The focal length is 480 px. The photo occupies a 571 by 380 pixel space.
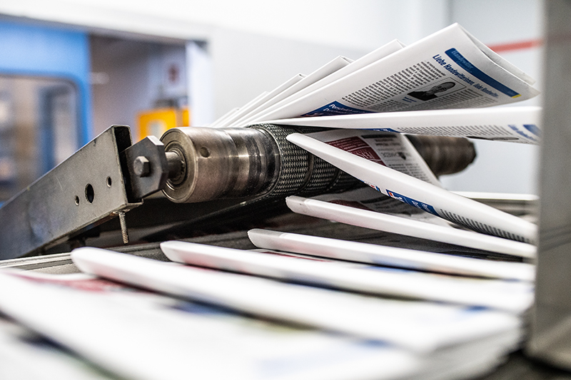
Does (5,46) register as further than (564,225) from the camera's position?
Yes

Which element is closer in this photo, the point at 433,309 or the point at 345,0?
the point at 433,309

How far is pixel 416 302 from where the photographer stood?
238 millimetres

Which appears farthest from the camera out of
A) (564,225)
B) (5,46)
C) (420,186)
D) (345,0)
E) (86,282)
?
(345,0)

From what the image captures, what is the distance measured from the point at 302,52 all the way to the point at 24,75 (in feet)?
4.76

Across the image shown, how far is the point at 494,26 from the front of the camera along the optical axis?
3.48 m

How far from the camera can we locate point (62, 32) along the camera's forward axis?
232 cm

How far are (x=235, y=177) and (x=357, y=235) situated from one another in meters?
0.15

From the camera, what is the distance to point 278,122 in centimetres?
47

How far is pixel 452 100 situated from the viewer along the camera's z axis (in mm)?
512

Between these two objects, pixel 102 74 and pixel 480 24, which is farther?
pixel 102 74

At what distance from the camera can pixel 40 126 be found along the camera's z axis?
237 cm

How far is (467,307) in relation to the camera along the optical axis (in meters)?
0.23

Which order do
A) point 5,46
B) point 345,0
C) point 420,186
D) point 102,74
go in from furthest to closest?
point 102,74, point 345,0, point 5,46, point 420,186

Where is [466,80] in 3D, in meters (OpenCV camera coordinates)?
(0.17, -0.11, 0.45)

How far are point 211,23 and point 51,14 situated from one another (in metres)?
0.76

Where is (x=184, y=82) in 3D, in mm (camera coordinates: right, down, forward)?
(-1012, -1080, 4762)

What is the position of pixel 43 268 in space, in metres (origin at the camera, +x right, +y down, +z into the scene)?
(-0.20, 0.07, 0.40)

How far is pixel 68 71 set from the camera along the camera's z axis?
235 cm

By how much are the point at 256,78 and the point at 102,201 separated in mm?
2267

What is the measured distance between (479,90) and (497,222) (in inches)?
7.2

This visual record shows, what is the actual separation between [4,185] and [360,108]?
2.29 m

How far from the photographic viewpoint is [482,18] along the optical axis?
353cm
